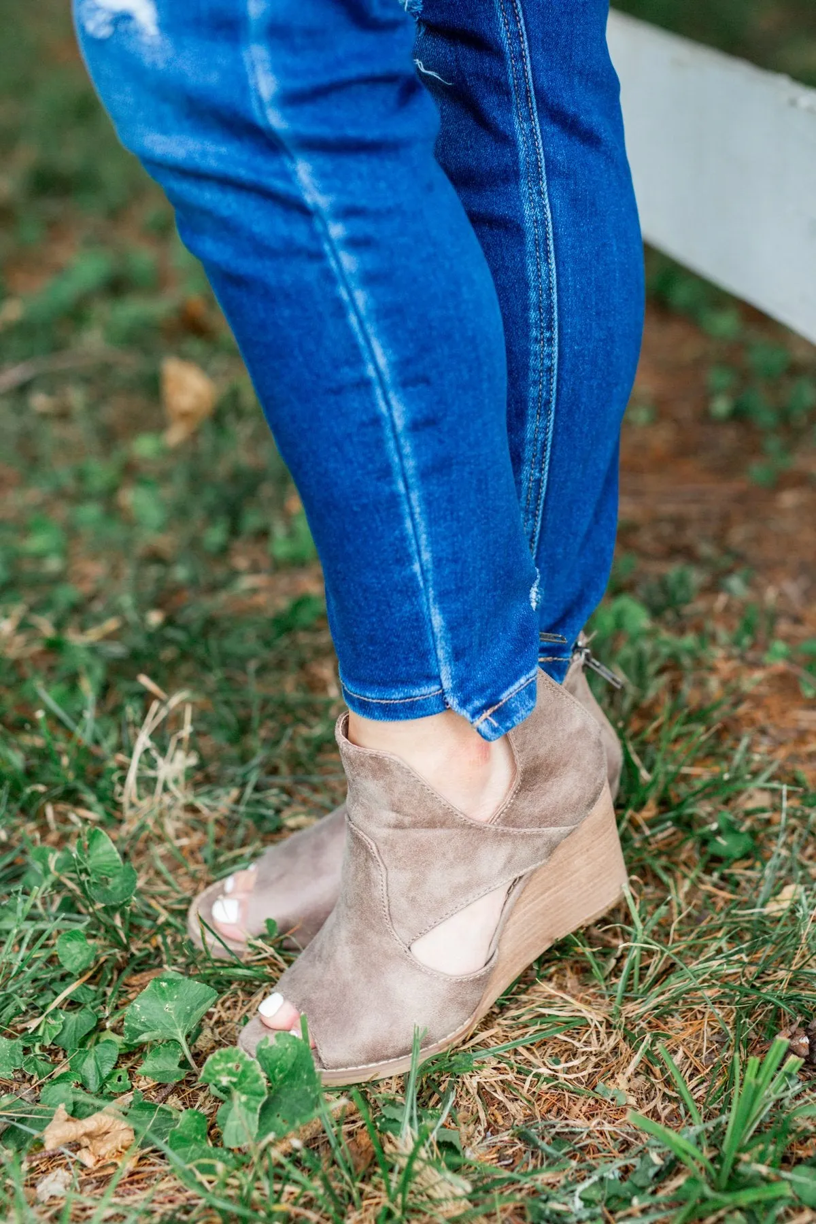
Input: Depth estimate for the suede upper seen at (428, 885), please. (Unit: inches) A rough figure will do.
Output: Roughly 32 in.
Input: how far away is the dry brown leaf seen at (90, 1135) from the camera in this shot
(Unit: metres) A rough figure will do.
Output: The depth is 0.79 m.
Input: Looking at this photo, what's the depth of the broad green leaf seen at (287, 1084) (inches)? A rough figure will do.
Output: The broad green leaf seen at (287, 1084) sits about 31 in away.
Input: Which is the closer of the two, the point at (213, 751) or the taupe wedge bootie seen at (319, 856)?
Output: That would be the taupe wedge bootie seen at (319, 856).
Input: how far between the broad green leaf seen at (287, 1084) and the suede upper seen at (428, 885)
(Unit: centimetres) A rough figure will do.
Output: Straight line: 12 cm.
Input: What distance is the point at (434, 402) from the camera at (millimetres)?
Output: Maybe 715 mm.
